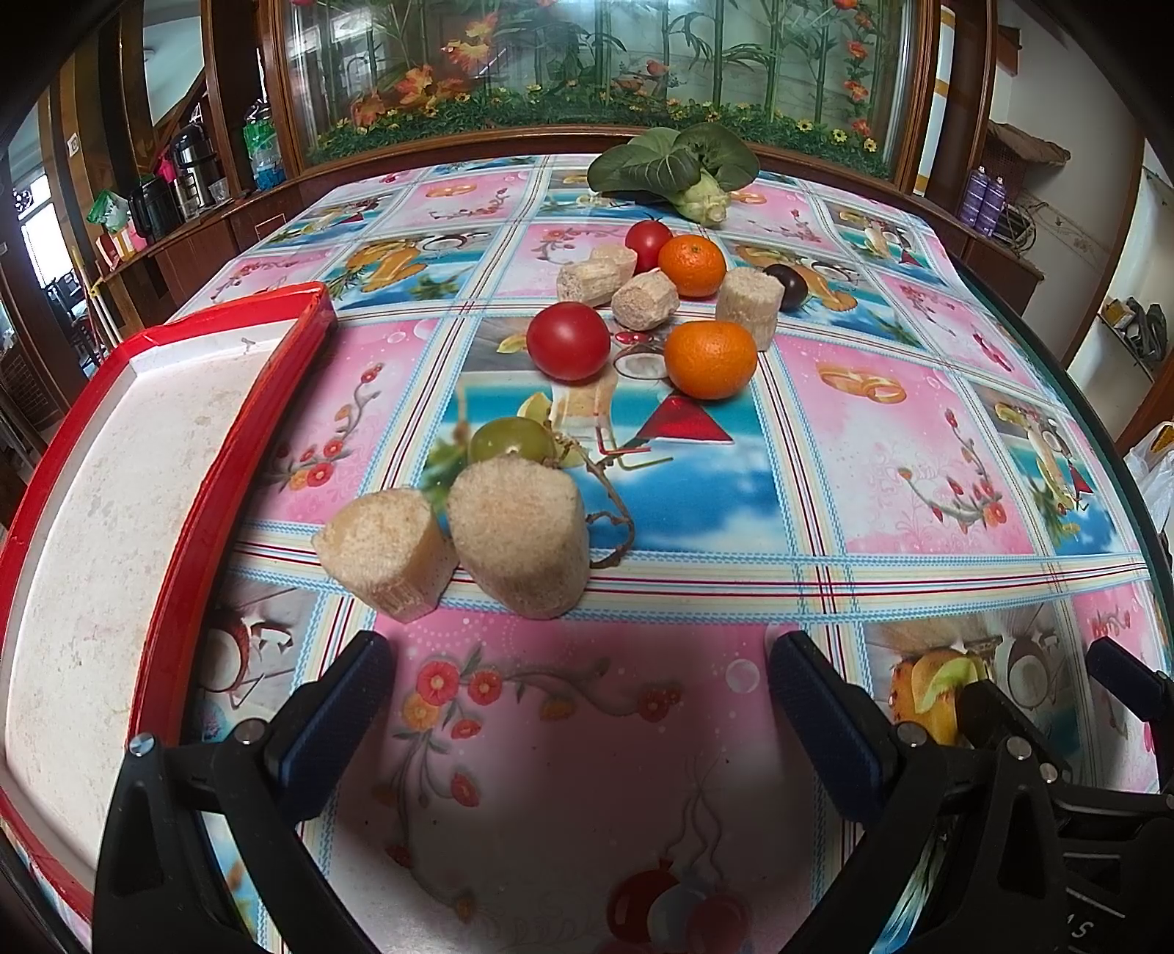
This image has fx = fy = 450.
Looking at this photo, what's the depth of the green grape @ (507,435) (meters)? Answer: Roughly 0.125 meters.
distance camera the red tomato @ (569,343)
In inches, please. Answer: Roughly 6.1 inches.
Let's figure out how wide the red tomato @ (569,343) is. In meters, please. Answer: Roughly 0.031 meters.
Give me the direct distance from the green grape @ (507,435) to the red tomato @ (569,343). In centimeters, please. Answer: Roughly 5.2 centimeters.
